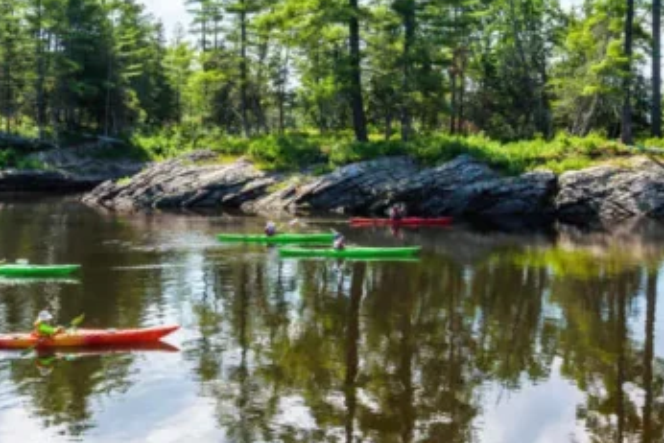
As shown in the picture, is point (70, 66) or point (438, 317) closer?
point (438, 317)

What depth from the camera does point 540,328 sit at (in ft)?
65.5

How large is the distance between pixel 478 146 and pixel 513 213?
166 inches

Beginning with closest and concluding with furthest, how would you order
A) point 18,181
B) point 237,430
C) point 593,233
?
point 237,430 → point 593,233 → point 18,181

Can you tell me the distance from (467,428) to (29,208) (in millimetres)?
38224

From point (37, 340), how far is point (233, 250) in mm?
13767

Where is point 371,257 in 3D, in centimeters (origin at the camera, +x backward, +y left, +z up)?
(-2990, -138, -126)

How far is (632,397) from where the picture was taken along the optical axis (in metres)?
15.0

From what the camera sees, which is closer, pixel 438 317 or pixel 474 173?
pixel 438 317

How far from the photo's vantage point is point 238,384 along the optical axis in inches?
632

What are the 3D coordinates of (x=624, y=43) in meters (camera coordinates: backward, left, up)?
(-43.89, -15.21, 9.29)

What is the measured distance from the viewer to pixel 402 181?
42928mm

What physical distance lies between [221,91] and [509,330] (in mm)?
52455

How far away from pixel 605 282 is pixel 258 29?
2820 centimetres

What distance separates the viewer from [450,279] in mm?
26093

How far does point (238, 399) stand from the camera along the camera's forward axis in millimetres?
15146

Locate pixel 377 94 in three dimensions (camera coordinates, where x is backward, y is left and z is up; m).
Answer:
(-51.19, -2.72, 7.68)

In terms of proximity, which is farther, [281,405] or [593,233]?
[593,233]

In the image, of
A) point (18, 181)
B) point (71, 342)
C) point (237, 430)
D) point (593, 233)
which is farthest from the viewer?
point (18, 181)

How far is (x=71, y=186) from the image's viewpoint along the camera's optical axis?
187ft

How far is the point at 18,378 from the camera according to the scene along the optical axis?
16.4m

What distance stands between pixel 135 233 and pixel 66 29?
29701 mm

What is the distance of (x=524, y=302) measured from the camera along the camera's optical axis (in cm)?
2275
